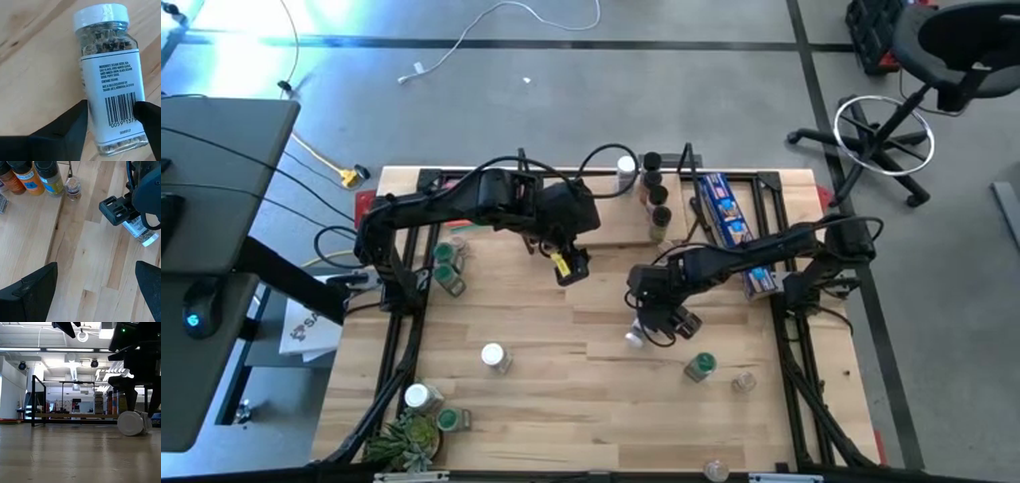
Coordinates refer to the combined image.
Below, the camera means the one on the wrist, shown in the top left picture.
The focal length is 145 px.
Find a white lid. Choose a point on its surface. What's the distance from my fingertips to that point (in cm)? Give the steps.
Where the fingertips would meet: pixel (115, 105), depth ≈ 10.9 cm
White lid: pixel (101, 17), depth ≈ 9.9 cm
Ahead = object depth − fingertip depth = 9.9 − 10.9 = -1.0 cm
Right of the fingertips ≈ -1.0 cm
Down from the fingertips ≈ -6.3 cm
Straight-line distance = √(ahead² + right² + down²) = √((-1.0)² + (-1.0)² + (-6.3)²) = 6.5 cm
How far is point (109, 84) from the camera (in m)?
0.103
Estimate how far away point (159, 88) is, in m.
0.150
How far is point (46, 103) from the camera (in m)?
0.141
